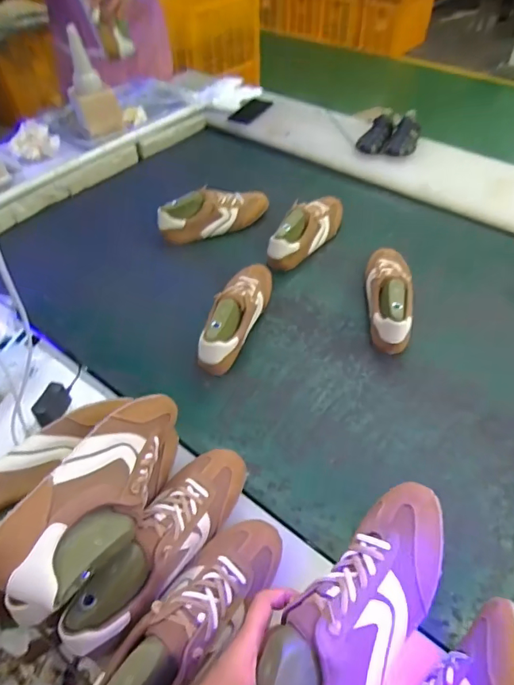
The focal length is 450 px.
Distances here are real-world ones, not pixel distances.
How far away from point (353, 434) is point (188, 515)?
0.301 meters

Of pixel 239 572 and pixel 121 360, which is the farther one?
pixel 121 360

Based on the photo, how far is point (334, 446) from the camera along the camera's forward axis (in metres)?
0.695

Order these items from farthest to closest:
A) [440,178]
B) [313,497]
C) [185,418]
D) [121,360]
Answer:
[440,178] → [121,360] → [185,418] → [313,497]

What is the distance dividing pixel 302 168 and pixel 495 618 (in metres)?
1.103

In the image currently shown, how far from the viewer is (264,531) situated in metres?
0.528

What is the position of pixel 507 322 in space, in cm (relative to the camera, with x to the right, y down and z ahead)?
(48.8, -4.0, 87.7)

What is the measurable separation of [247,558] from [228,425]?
23.9 cm

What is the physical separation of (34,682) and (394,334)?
3.958 feet

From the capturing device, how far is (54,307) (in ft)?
2.972

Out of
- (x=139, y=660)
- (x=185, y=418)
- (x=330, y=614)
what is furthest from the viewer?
(x=185, y=418)

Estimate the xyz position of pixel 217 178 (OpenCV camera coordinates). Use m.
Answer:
(-0.108, -0.444, 1.218)

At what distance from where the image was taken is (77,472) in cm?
45.1

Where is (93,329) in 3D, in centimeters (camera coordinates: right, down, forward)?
(-31.5, -2.5, 86.6)

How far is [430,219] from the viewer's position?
43.58 inches

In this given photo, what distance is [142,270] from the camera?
3.200 ft

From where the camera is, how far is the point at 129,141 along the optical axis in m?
1.243

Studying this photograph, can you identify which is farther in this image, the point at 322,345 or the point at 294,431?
the point at 322,345

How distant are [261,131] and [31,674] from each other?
1579 millimetres

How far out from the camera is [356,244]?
102.6 cm

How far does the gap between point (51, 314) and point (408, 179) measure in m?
0.902

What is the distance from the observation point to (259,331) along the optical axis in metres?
0.859

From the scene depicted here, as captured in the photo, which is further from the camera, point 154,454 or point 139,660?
point 154,454
